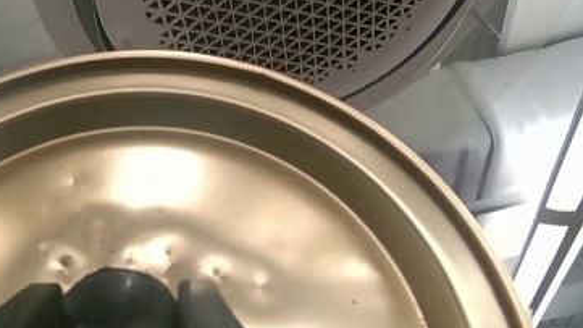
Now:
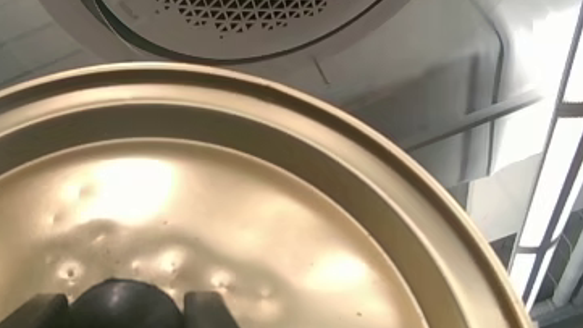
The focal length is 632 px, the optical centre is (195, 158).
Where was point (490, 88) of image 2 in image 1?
[476, 184]
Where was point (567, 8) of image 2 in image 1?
[559, 117]
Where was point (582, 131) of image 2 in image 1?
[561, 239]
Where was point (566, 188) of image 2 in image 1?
[541, 291]
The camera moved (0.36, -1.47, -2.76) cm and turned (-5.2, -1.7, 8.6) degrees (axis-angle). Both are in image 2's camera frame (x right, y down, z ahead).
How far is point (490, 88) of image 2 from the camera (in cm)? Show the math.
Same point in image 1: (476, 184)
Lens distortion: small
Without the rotation = (476, 184) rotated by (5.2, 1.7, -8.6) degrees = (496, 82)
Shift in x = 496 - 490 = 6 px, too small to triangulate
Estimated depth ≈ 214.8 cm
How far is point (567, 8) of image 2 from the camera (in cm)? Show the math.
Same point in image 1: (559, 117)
Lens distortion: small
Without the rotation = (559, 117) rotated by (5.2, 1.7, -8.6) degrees = (575, 0)
Shift in x = 575 - 567 = 8 px, too small to triangulate
Estimated depth ≈ 197.1 cm
